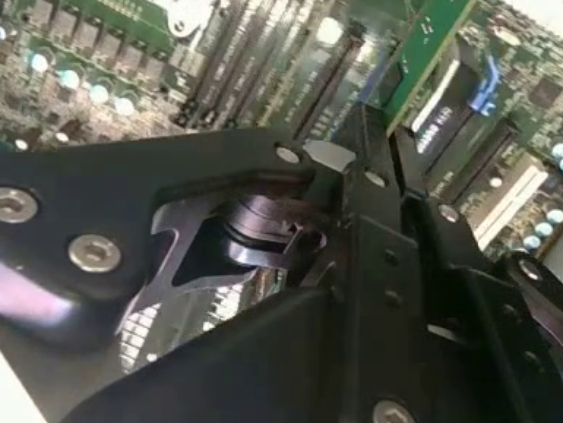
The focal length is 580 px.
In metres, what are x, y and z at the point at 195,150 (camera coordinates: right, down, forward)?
(-0.015, -0.011, 0.106)

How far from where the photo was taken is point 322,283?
0.098 m

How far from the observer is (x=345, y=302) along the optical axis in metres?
0.083

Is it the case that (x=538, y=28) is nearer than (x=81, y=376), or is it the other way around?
(x=81, y=376)

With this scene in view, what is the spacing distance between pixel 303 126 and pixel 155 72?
0.231 feet

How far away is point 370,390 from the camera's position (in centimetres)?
6.9

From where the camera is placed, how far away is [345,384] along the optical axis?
6.9 centimetres

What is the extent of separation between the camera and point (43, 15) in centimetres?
25.1

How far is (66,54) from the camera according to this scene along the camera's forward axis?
0.267 meters

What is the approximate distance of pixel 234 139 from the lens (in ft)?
0.378

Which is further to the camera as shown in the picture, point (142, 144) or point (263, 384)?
point (142, 144)

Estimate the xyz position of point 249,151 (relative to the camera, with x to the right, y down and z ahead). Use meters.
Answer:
(-0.006, -0.012, 0.114)

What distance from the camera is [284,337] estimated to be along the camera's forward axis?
3.18 inches

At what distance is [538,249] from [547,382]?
224 millimetres

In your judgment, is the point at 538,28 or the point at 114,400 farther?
the point at 538,28

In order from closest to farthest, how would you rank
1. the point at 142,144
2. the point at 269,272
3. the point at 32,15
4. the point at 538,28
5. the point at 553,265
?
the point at 142,144, the point at 269,272, the point at 538,28, the point at 32,15, the point at 553,265

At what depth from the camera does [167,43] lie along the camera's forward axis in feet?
0.845

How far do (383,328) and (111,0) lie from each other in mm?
219

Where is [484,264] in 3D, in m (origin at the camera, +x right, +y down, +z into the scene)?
(0.042, 0.011, 0.116)

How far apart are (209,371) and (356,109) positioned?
0.109 m

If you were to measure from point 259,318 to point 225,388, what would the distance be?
14 millimetres

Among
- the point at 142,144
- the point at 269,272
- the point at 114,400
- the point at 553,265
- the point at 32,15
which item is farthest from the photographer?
the point at 553,265

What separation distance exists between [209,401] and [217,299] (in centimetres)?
21.3
